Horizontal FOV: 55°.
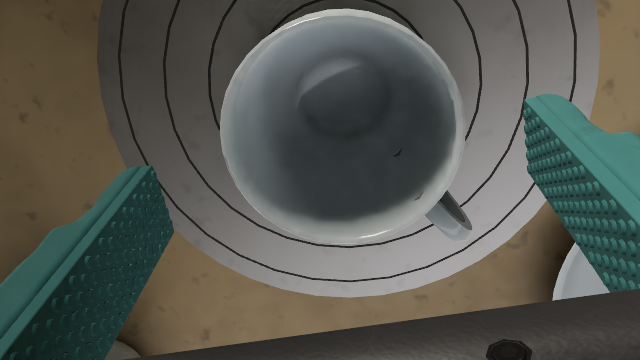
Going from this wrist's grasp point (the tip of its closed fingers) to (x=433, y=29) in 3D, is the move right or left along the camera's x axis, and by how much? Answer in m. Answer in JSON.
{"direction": "right", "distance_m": 0.042}

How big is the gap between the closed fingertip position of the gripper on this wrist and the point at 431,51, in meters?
0.05

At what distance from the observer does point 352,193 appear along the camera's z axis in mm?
256

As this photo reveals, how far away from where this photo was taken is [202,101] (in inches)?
10.89

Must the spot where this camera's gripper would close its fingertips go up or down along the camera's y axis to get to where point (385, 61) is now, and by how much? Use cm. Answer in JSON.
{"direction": "up", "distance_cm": 4.6}

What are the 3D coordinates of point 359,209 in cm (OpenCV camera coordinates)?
(1.6, 1.2, 24.7)

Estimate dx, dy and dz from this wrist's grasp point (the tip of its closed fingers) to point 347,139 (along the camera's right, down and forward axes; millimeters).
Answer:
(7, -15, 86)

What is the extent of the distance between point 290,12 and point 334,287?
139mm

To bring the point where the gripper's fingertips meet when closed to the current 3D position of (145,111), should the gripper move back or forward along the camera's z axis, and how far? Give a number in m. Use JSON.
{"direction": "forward", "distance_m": 0.094}

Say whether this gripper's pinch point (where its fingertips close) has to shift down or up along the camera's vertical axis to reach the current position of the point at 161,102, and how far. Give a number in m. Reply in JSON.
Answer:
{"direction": "up", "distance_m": 0.032}

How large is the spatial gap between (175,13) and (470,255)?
0.586 ft

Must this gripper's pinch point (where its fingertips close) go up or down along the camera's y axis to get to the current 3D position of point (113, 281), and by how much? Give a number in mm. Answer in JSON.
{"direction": "down", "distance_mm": 28}

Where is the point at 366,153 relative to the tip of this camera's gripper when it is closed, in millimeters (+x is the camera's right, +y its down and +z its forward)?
(15, -8, 82)

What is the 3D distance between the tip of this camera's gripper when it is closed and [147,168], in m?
0.06

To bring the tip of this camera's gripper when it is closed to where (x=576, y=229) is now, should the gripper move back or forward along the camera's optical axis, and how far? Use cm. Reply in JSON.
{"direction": "back", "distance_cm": 4.3}

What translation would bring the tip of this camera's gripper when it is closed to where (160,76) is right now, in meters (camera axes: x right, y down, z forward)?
(-0.077, -0.043, 0.087)

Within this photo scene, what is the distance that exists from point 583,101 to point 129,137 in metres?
0.21

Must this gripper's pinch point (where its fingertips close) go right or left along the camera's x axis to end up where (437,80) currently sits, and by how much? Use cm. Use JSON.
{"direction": "right", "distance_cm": 3.8}

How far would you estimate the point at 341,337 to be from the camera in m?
0.07

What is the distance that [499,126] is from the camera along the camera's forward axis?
0.28 m
